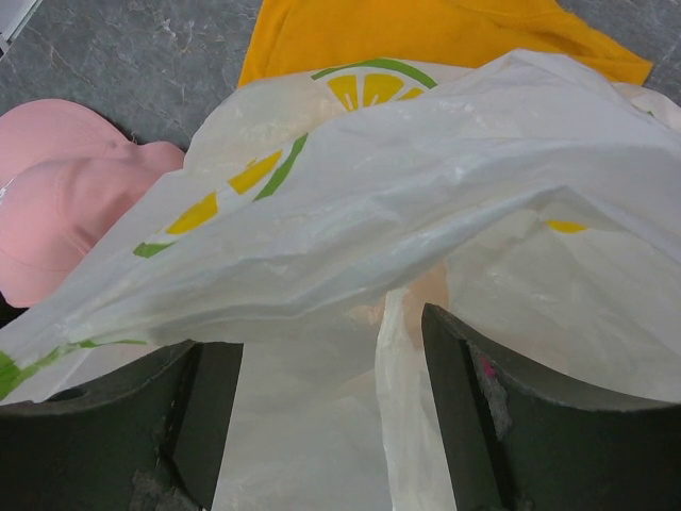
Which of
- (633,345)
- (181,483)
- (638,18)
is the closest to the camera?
(181,483)

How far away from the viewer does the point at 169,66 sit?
0.358 meters

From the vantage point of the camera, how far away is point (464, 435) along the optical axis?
0.103 metres

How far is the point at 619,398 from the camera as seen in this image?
6.8cm

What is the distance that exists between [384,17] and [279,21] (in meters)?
0.082

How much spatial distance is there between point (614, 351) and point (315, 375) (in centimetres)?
16.1

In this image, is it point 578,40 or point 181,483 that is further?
point 578,40

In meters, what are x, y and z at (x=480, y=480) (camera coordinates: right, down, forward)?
(0.032, 0.050, 0.092)

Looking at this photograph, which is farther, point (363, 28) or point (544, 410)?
point (363, 28)

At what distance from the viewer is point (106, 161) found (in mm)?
306

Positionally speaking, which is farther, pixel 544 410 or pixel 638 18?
pixel 638 18

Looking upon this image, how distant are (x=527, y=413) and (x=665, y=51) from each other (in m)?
0.284

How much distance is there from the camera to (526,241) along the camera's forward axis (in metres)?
0.201

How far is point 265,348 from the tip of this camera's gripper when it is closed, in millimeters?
120

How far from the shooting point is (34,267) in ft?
1.007

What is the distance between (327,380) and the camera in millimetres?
254

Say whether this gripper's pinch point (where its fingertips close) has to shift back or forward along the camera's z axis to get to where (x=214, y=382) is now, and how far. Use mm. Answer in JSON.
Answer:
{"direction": "back", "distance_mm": 36}

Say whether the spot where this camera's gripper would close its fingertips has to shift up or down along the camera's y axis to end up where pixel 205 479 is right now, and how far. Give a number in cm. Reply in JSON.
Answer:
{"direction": "down", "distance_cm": 3.7}

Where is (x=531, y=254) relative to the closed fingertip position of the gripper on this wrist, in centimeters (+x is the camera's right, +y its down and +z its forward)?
(9.6, -2.2, 5.4)

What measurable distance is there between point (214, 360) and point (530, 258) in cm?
15.9

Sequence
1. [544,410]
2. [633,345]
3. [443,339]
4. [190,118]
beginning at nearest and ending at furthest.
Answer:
1. [544,410]
2. [443,339]
3. [633,345]
4. [190,118]

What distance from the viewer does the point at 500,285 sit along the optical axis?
8.36 inches

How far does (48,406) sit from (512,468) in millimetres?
78

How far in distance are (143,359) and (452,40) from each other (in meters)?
0.272

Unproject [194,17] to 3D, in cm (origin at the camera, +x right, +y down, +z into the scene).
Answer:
(-12.2, -20.2, 34.9)

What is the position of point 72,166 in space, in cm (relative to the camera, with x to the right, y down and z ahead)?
(-19.1, -6.5, 29.7)

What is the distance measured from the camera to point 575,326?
0.681ft
